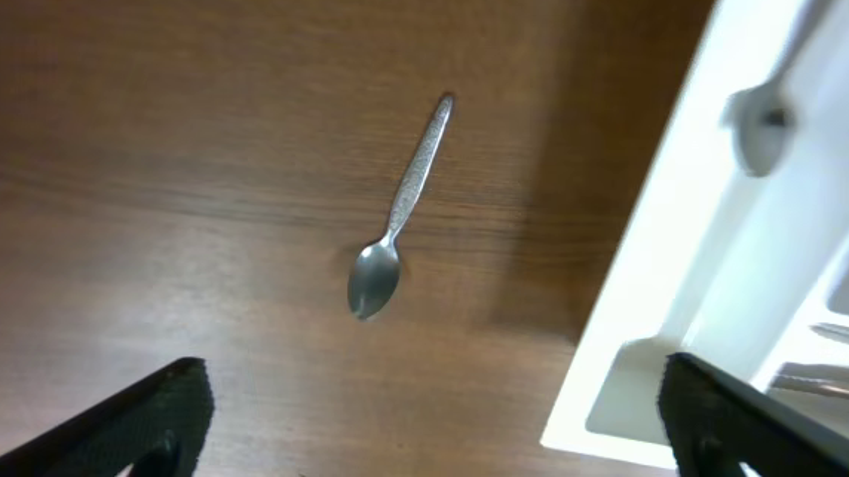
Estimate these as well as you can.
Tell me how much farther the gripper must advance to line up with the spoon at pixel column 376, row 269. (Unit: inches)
6.5 in.

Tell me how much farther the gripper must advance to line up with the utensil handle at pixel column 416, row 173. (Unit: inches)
6.6 in.

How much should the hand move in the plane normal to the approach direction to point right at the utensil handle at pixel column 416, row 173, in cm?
1.2 cm left, 2.2 cm down.

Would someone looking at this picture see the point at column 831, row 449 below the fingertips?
Yes.

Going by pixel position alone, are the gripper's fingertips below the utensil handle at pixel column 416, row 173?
Yes.

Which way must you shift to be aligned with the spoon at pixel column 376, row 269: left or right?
Left.

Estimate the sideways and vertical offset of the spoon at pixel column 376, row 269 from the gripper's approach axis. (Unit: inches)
1.4 in left, 3.2 in down.

